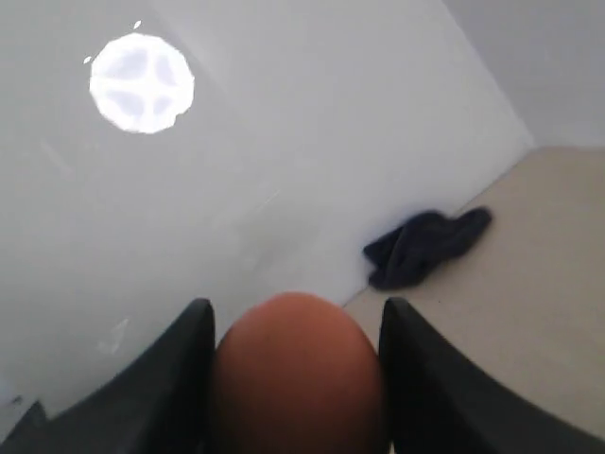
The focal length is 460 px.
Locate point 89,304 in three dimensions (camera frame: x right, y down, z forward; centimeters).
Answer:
(-29.6, 13.5, 65.7)

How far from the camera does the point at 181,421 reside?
0.296 ft

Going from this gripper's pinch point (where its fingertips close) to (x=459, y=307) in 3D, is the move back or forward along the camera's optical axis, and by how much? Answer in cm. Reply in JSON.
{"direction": "forward", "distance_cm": 46.1}

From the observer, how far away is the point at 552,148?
778 mm

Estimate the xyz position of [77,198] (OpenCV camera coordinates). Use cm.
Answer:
(-29.8, -1.3, 62.6)

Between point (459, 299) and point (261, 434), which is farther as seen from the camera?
point (459, 299)

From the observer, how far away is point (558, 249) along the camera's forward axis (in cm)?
56.2

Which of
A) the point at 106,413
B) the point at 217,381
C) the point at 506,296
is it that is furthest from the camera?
the point at 506,296

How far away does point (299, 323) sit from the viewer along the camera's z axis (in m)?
0.10

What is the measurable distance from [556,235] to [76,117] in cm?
62.6

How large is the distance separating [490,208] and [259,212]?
0.37 meters

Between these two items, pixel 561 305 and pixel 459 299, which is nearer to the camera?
pixel 561 305

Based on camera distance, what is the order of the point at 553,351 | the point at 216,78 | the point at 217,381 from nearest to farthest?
the point at 217,381 < the point at 553,351 < the point at 216,78

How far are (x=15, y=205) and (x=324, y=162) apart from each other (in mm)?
426

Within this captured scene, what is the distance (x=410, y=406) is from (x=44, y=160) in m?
0.63

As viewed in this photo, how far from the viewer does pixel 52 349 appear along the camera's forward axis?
65.5cm

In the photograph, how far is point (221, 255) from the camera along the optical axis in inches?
27.52

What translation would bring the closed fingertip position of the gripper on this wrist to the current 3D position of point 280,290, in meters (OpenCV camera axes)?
(-0.032, 0.100, 0.618)

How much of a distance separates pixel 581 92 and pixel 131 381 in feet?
2.33

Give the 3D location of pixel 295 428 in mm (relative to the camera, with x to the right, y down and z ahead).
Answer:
(-1, 40, 84)

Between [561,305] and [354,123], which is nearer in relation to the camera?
[561,305]

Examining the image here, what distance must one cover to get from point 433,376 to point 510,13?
0.68 metres

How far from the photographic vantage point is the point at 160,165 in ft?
2.13

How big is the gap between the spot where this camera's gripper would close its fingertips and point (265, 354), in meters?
0.03

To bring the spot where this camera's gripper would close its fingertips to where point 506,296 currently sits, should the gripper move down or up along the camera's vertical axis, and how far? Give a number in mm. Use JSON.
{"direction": "down", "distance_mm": 72}

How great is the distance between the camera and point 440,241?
0.69m

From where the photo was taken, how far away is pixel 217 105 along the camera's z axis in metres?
0.66
